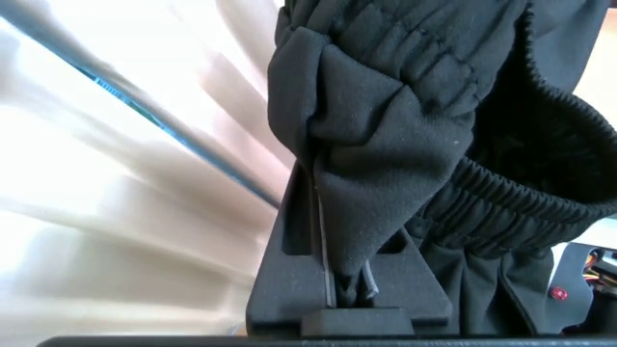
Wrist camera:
viewer distance to point (599,315) (mm): 741
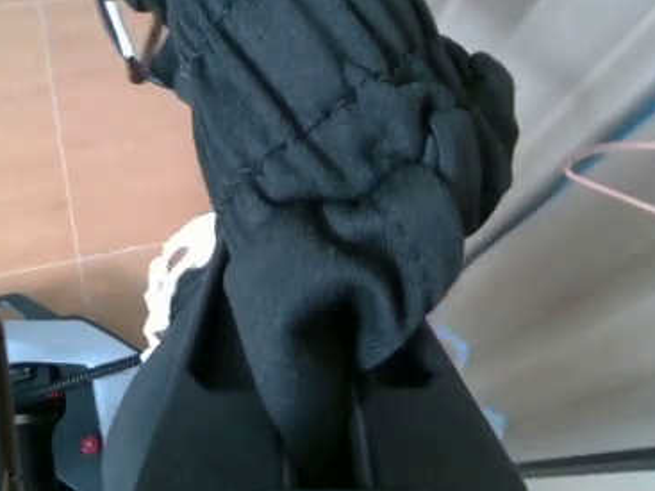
viewer distance to point (77,422) (mm): 913
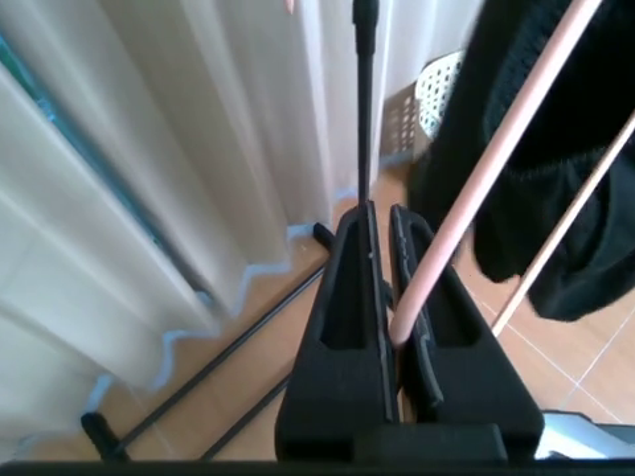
viewer distance to point (173,328) (mm): 1212
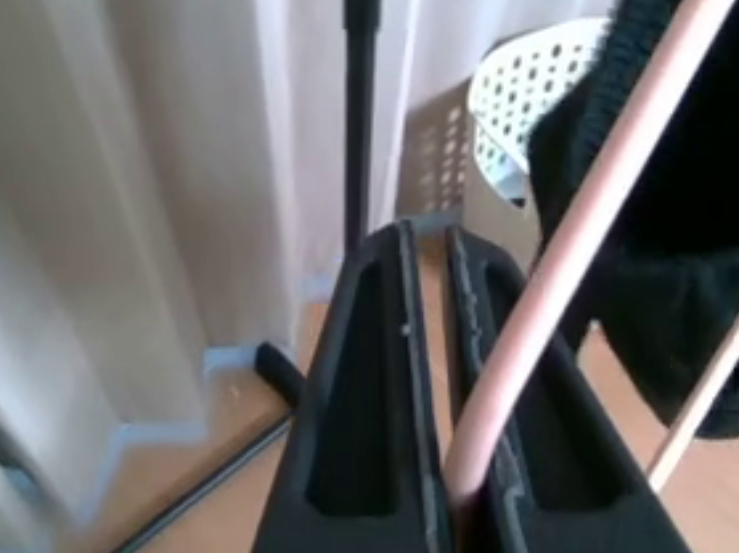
viewer distance to point (3,263) (mm): 914
